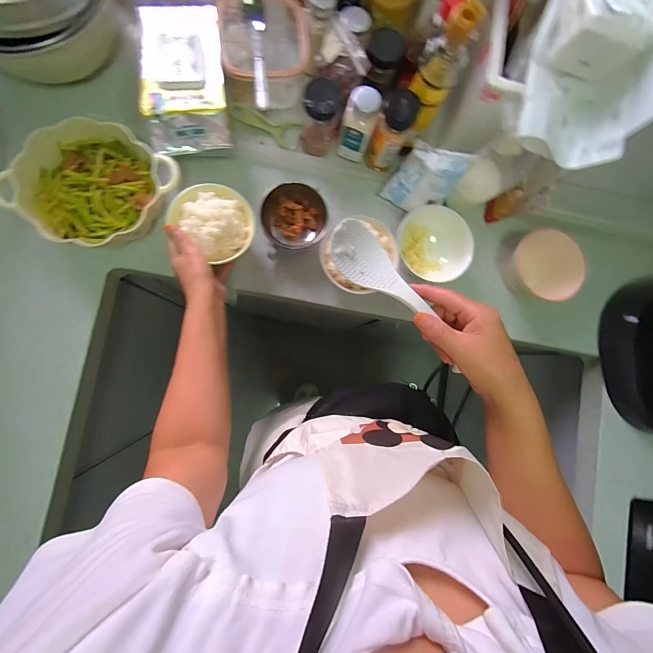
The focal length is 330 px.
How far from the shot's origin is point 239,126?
1.887ft

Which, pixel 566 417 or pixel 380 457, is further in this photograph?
pixel 566 417

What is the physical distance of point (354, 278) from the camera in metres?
0.33

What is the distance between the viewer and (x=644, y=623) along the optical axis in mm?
216

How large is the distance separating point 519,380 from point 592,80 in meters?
0.46

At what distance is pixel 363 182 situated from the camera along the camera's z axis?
599mm

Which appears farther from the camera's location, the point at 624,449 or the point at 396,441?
the point at 624,449

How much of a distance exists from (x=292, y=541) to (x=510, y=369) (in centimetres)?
23.5

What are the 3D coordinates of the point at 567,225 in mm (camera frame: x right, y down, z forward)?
(437, -182, 597)

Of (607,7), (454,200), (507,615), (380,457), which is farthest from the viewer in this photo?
(454,200)

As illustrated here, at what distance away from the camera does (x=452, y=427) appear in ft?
1.53

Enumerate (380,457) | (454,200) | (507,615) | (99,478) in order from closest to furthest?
1. (507,615)
2. (380,457)
3. (454,200)
4. (99,478)

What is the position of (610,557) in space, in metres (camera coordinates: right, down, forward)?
(0.506, 0.413, 0.587)

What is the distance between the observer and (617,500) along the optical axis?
60.6 cm

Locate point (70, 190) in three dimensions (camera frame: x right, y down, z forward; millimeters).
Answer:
(-362, -193, 467)

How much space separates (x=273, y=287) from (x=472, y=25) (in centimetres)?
43.1

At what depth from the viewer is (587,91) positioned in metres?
0.46

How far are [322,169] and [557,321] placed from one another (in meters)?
0.52

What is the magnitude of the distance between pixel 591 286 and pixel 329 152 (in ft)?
1.82

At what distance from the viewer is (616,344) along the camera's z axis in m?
0.61

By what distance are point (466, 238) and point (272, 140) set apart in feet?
1.25

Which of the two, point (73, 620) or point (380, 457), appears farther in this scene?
point (380, 457)

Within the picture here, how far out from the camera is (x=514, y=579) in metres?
0.20
